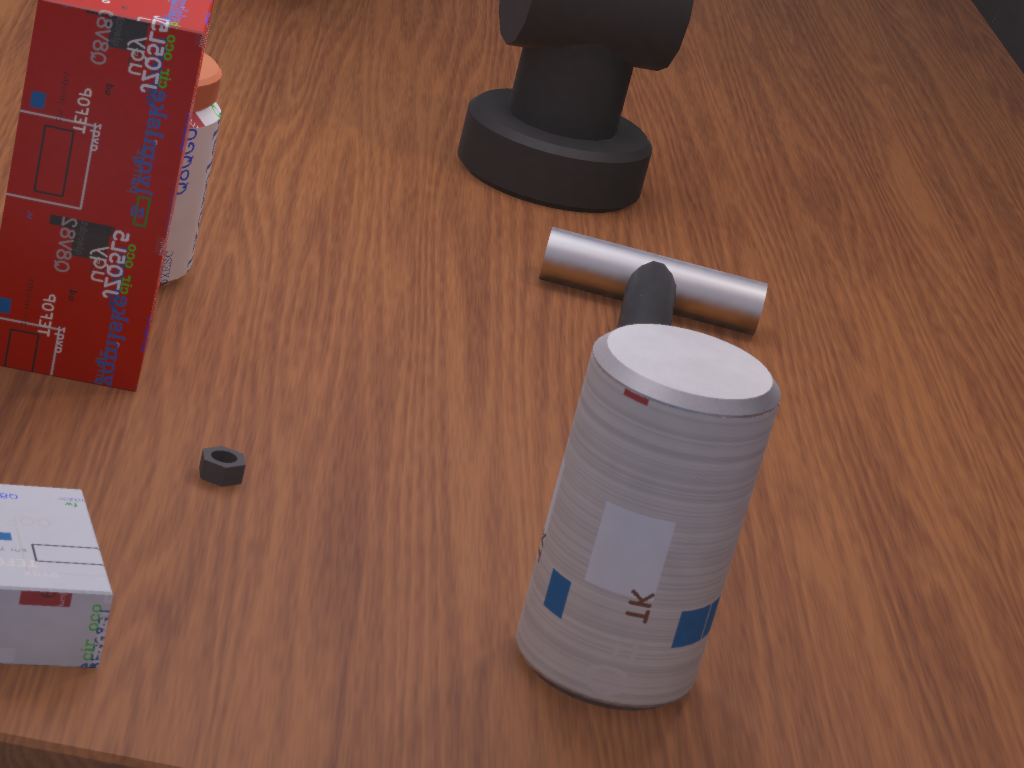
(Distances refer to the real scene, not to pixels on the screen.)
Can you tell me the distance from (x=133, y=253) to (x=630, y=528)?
261 millimetres

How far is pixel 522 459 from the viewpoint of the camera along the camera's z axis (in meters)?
1.034

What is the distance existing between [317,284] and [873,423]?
0.268m

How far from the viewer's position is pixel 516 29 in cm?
131.8

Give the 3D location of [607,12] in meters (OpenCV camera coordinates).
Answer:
(0.050, -0.195, 1.305)

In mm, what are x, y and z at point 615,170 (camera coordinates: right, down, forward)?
(56, -115, 1336)

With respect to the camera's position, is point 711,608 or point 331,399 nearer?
point 711,608

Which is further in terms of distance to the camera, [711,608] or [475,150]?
[475,150]

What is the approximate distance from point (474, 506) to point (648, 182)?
47.5 cm

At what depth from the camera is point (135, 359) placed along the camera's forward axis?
3.278 feet

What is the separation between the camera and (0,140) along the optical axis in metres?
1.234

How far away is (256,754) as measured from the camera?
2.573 ft

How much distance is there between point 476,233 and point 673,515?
467mm

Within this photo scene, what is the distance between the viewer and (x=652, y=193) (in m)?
1.402

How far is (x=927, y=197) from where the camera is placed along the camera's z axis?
1.523 metres

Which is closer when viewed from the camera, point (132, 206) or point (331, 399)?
point (132, 206)

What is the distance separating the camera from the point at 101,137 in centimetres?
96.1
